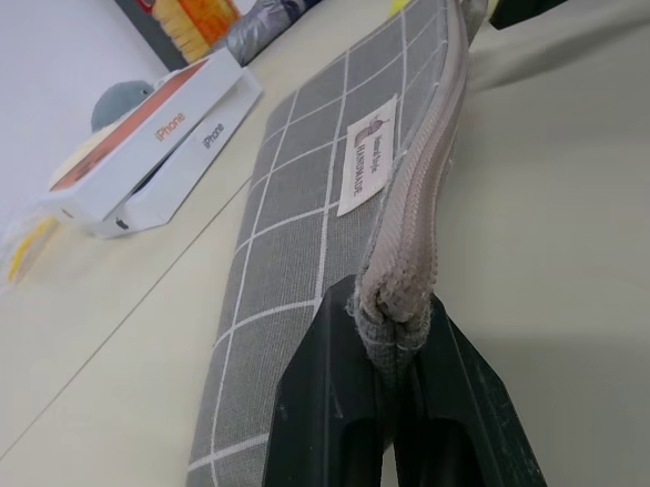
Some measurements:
Question: What distance separates the spot at (506, 10) from the camera in meters? No need to be exact.
Answer: About 0.18m

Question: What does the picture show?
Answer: A dark gripper pinching the zippered end of a gray checked pouch on a light surface, with iPhone packaging nearby.

Question: How far back from the lens is the spot at (125, 6) in meters? No need to be exact.
Answer: About 0.81m

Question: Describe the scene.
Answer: A dark gripper holds the zippered edge of a gray fabric pouch with a white grid pattern and a small sewn-on label, on a pale surface. To the left are white iPhone packaging and a rounded blue-gray object. Orange and yellow packaging and a shiny gray item sit in the background.

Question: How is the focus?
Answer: Fairly clear up close, softer in the background.

Question: The small white label near (366, 152) is how far from the camera in meters? No need to be exact.
Answer: About 0.16m

